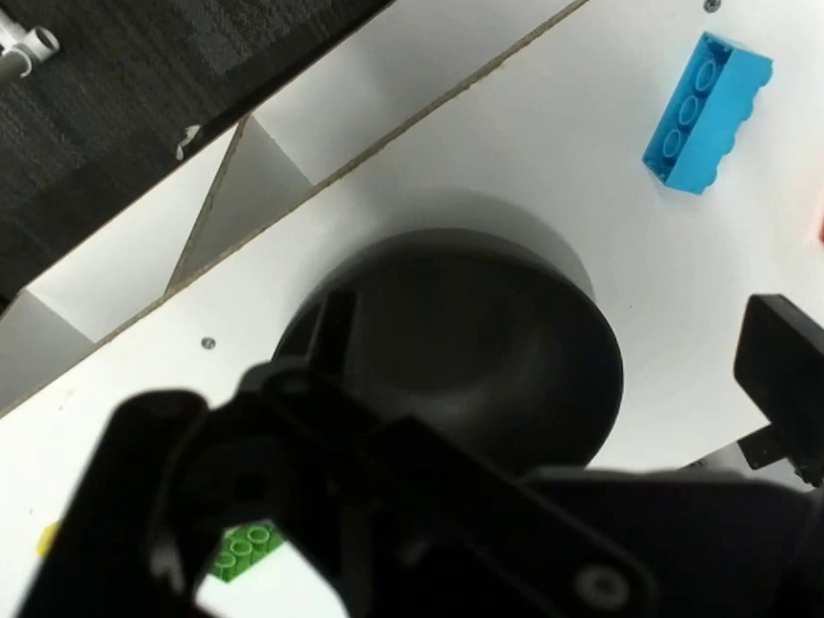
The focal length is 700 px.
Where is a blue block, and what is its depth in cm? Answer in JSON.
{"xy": [727, 71], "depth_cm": 30.8}
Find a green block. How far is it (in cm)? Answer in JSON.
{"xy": [249, 543], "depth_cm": 44.0}
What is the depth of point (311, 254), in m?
0.363
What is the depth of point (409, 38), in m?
0.611
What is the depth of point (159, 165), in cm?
120.5
